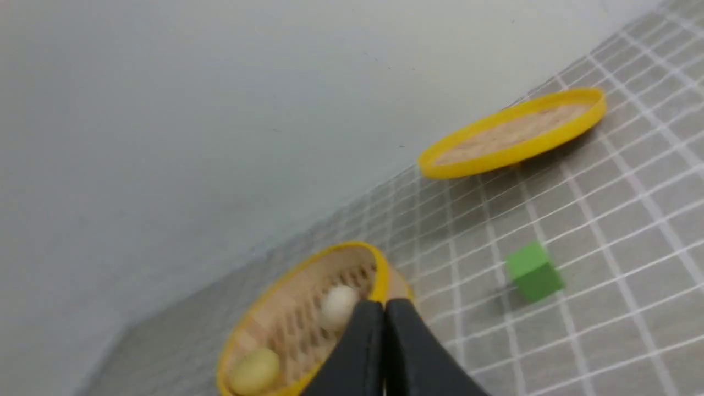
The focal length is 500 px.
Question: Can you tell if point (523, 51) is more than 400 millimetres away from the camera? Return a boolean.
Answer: True

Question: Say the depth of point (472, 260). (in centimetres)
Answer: 51 centimetres

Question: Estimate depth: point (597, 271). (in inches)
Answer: 16 inches

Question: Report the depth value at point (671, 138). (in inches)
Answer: 18 inches

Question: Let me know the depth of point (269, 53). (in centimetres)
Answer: 68 centimetres

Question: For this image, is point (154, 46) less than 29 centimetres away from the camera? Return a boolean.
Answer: False

